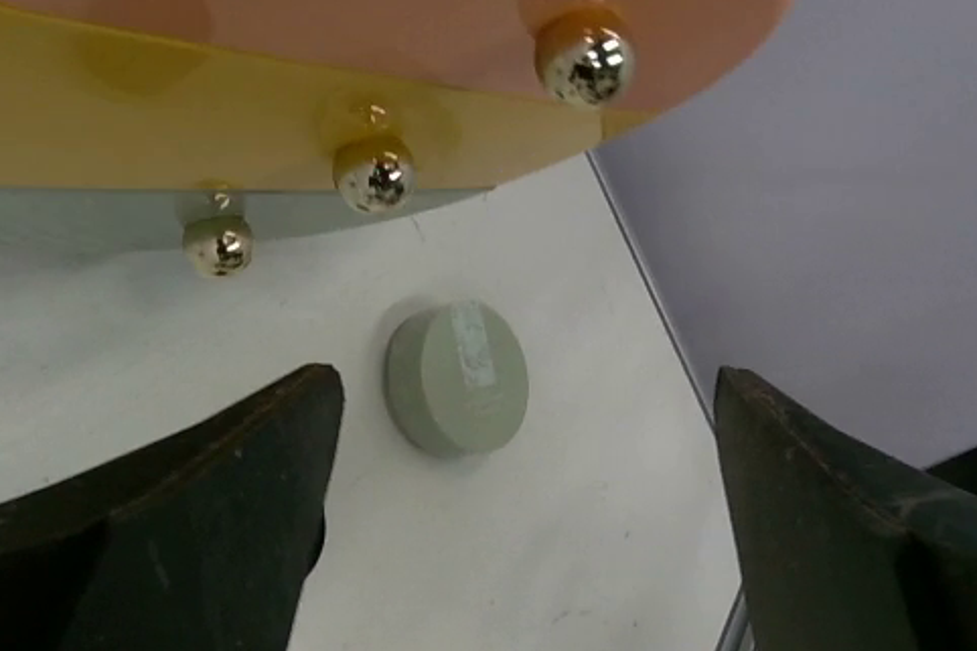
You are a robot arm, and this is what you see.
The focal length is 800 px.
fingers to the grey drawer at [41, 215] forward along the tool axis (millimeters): 71
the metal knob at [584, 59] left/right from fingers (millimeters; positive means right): +12
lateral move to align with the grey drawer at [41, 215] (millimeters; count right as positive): -135
